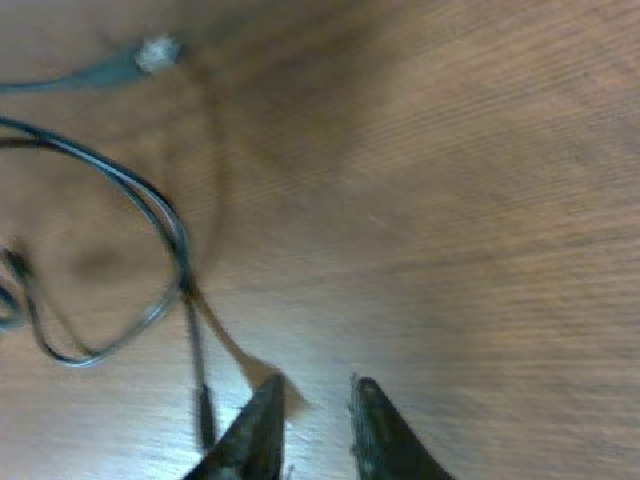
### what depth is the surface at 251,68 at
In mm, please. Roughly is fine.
150 millimetres

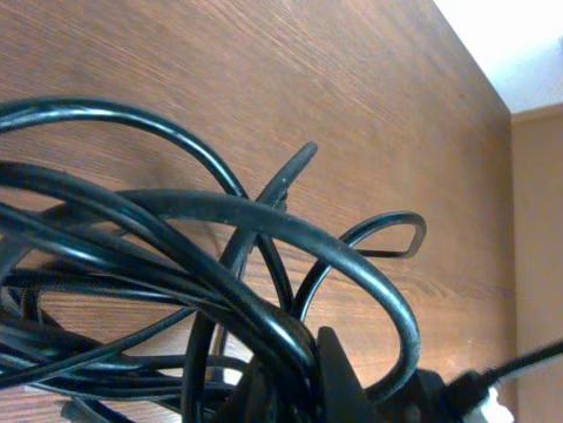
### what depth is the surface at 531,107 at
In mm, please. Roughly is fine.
784 millimetres

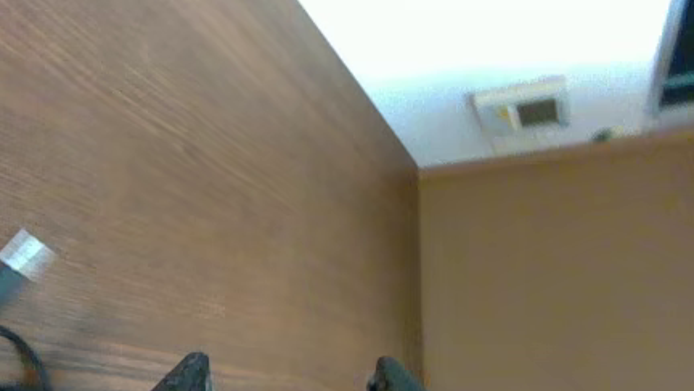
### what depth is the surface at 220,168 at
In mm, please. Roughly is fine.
403 millimetres

